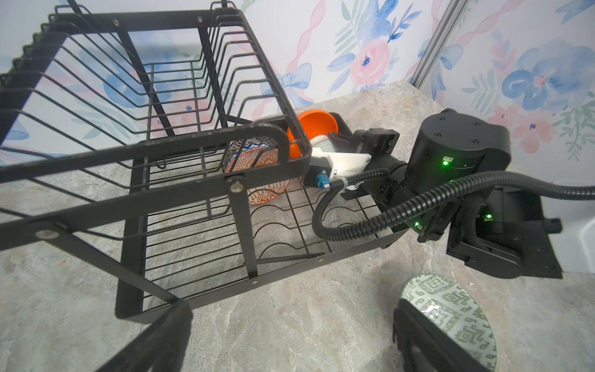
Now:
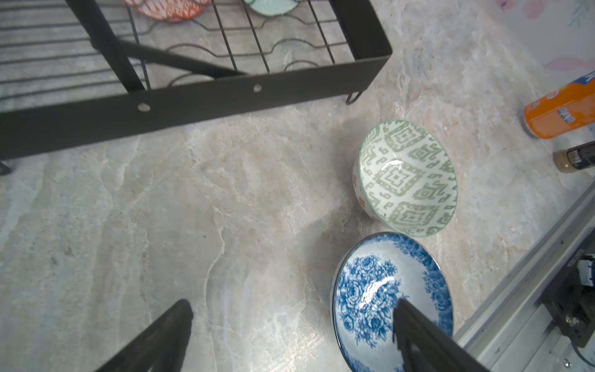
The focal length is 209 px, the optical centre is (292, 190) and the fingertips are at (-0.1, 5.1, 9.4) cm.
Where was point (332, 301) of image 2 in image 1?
out of view
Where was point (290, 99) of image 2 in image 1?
[342, 257]
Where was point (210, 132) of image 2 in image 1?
[284, 282]
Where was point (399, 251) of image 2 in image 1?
out of view
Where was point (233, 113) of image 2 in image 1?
[302, 271]
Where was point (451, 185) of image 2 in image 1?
[487, 332]
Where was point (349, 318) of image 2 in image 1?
out of view
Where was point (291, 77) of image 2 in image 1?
[344, 251]
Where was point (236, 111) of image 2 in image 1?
[305, 270]
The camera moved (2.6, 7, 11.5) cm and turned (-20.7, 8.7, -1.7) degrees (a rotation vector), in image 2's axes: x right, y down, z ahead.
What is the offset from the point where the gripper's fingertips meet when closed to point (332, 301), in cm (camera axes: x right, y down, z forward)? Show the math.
Match in image 1: out of view, so can't triangulate
Depth by eye ≈ 16.7 cm
Right of the camera ≈ 3.2 cm
Down from the camera ≈ 8.3 cm
From the fingertips = (right, down, depth) - fingertips = (3.2, 8.3, 16.7) - (-0.1, 5.1, 9.4) = (3.3, 3.2, 7.3) cm
Between the fingers? no
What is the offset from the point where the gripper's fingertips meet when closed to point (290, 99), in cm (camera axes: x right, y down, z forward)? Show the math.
Match in image 1: (342, 257)
Lens distortion: small, but non-square pixels can throw off triangulation
Depth by eye ≈ 22.8 cm
Right of the camera ≈ -0.2 cm
Down from the camera ≈ -9.3 cm
From the fingertips = (right, down, depth) - fingertips = (-0.2, -9.3, 22.8) - (-0.1, 5.1, 9.4) = (-0.1, -14.4, 13.4) cm
Between the fingers? no
